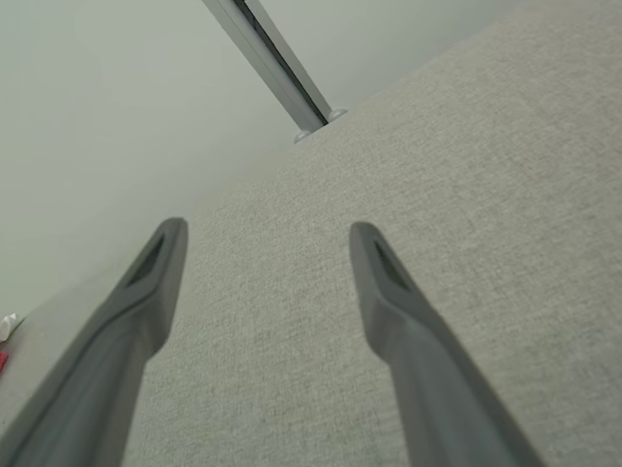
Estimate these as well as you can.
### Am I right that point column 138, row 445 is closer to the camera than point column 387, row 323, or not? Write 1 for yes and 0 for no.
0

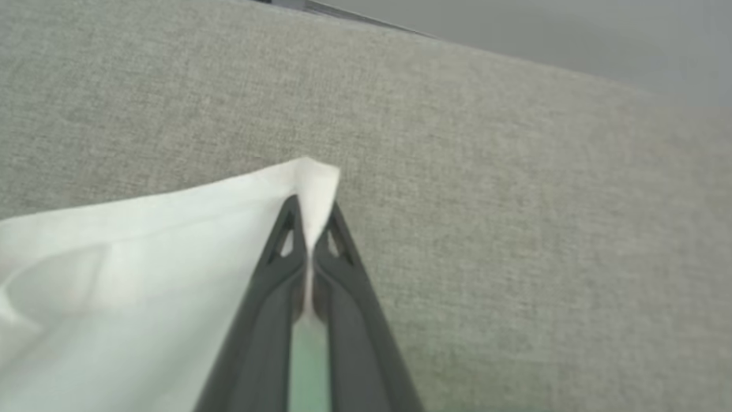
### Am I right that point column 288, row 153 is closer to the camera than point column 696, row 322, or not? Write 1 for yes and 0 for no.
1

